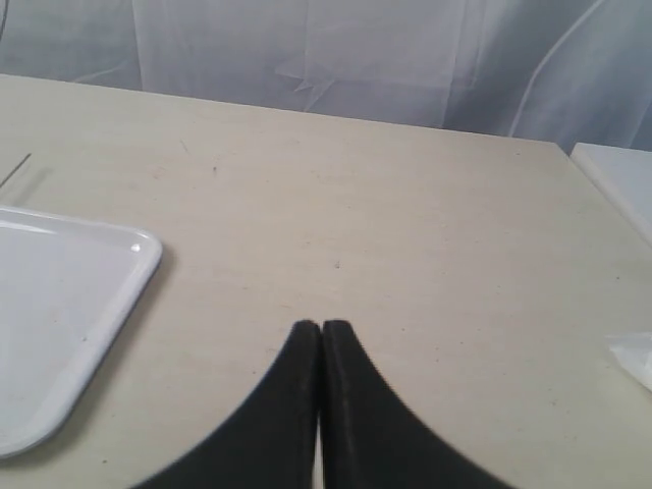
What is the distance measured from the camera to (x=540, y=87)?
73.4cm

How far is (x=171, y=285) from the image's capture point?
0.372 metres

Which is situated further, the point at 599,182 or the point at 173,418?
the point at 599,182

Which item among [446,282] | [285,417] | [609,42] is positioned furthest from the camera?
[609,42]

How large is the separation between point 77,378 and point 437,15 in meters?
0.624

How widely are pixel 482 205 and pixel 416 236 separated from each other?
0.109 metres

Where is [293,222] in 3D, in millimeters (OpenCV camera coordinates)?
(-28, 0, 460)

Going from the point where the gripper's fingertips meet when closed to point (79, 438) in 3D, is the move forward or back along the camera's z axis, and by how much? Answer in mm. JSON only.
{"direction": "forward", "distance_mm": 150}

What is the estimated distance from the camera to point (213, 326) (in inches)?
13.62

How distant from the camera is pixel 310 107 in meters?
0.781

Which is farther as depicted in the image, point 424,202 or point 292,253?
point 424,202

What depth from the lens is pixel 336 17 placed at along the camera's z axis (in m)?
0.706

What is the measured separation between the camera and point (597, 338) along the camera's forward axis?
0.386m

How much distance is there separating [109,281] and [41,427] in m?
0.120

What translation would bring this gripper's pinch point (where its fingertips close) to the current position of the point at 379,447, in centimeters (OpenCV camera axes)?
(0.8, -0.1, -5.2)

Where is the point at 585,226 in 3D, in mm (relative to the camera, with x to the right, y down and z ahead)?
(268, 4, 520)

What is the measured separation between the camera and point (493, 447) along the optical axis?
299 millimetres

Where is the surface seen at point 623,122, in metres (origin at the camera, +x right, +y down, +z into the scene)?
(0.445, -0.148, 0.753)

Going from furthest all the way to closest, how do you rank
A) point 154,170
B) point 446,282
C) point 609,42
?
point 609,42
point 154,170
point 446,282

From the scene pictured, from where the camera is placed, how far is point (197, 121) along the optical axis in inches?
23.74

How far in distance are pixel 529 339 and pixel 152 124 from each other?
1.482 feet

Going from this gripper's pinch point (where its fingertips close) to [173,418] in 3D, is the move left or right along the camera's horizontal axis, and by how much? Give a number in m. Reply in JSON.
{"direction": "left", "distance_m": 0.085}

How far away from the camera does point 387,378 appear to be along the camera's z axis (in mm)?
329

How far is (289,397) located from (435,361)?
0.937 feet

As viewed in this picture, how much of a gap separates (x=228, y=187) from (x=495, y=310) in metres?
0.269

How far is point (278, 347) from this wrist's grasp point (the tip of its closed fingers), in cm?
22.6

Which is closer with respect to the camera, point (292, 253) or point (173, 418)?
point (173, 418)
